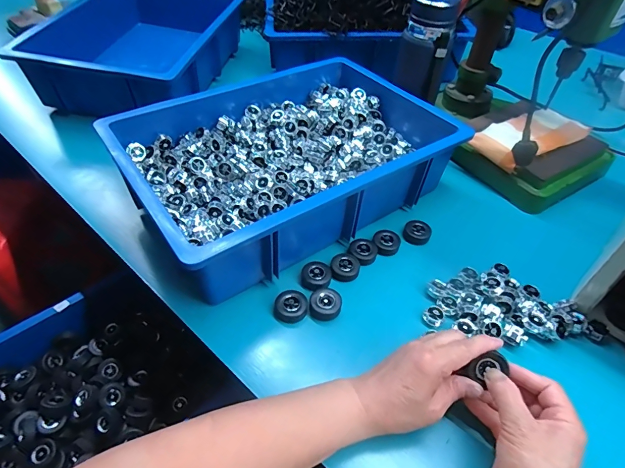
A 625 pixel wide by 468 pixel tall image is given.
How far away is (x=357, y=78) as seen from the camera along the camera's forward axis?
71.5 cm

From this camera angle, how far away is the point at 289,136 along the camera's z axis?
63.6 cm

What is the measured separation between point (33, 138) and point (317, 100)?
61.0 centimetres

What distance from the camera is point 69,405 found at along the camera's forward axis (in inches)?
22.61

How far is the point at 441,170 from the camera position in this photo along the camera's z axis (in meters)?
0.609

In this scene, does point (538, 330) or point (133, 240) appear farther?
point (133, 240)

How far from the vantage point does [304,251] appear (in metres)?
0.514

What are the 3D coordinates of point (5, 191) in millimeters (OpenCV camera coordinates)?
(-879, -121, 1089)

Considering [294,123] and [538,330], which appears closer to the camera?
[538,330]

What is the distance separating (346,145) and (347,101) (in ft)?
0.397

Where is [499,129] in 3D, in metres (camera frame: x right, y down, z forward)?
(0.317, -0.177, 0.644)

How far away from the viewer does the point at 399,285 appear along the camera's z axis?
607mm

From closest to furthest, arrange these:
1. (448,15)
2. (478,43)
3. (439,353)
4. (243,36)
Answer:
(439,353)
(448,15)
(478,43)
(243,36)

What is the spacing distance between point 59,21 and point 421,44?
2.719 feet

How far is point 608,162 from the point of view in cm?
68.6

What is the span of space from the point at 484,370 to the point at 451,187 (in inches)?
14.35

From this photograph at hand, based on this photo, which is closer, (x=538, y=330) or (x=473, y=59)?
(x=538, y=330)

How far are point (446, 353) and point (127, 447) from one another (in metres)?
0.272

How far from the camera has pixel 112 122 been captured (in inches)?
21.33

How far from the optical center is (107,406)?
0.574 metres

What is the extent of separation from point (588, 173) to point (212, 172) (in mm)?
635

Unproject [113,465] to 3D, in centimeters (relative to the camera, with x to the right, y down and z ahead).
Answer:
(-14.6, 17.1, 28.0)

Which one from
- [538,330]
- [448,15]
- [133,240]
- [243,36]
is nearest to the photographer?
[538,330]
